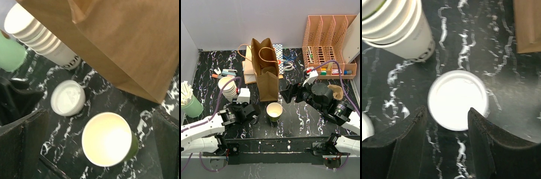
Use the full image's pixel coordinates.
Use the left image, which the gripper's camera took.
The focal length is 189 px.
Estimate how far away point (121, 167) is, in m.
0.394
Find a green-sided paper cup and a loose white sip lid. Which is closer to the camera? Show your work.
Green-sided paper cup: at (109, 139), depth ≈ 31.8 cm
Loose white sip lid: at (67, 98), depth ≈ 48.9 cm
Depths: 31.8 < 48.9
Answer: green-sided paper cup
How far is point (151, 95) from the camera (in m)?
0.347
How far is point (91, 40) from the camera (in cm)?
17.3
